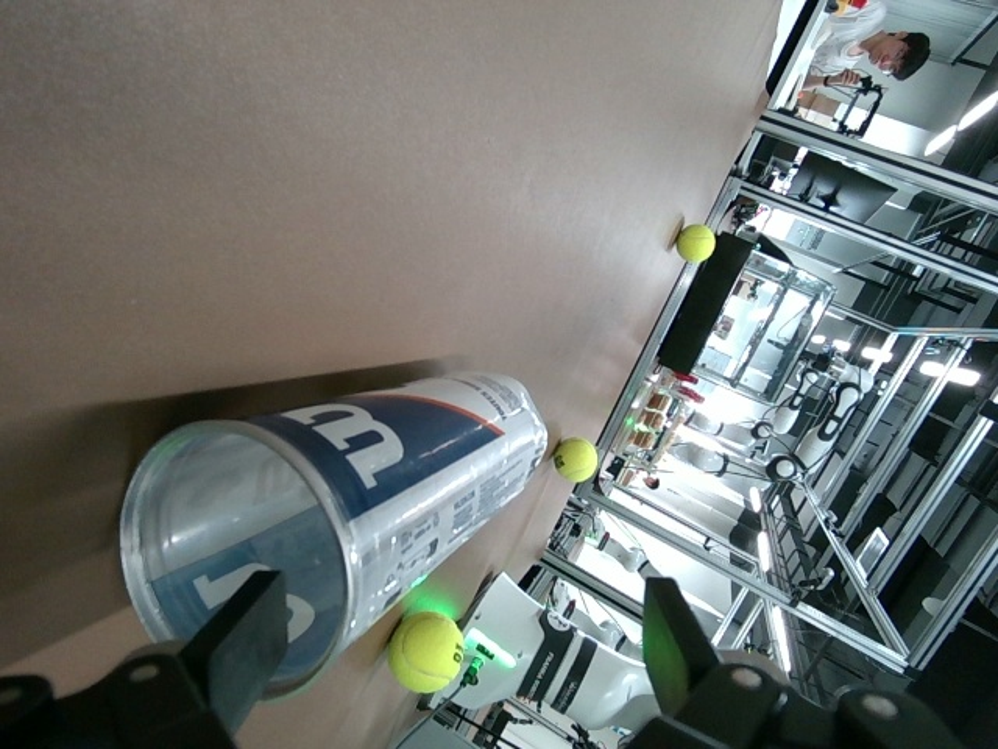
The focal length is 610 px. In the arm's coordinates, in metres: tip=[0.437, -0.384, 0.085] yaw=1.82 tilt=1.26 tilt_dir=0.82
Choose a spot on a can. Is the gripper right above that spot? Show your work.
Can: at (357, 514)
Going straight down, the gripper lands at: (370, 550)
Error right in the image ≈ 0.006 m, after correcting for the viewing angle (in raw pixels, the point is left of the landing spot)
Error up in the image ≈ 0.010 m
Image right, in the arm's axes = (cos(yaw), sin(yaw)) = (cos(1.82), sin(1.82)) = (-0.247, 0.969)
Image up, in the arm's axes = (-sin(yaw), cos(yaw)) = (-0.969, -0.247)
Move = error right × image right + error up × image up = 0.006 × (-0.247, 0.969) + 0.010 × (-0.969, -0.247) = (-0.011, 0.003) m
Goal = tip + move = (0.437, -0.384) + (-0.011, 0.003) = (0.426, -0.381) m
Length of the move = √((-0.011)² + 0.003²) = 0.011 m
Lined up (within 0.02 m)? 0.011 < 0.02, so yes
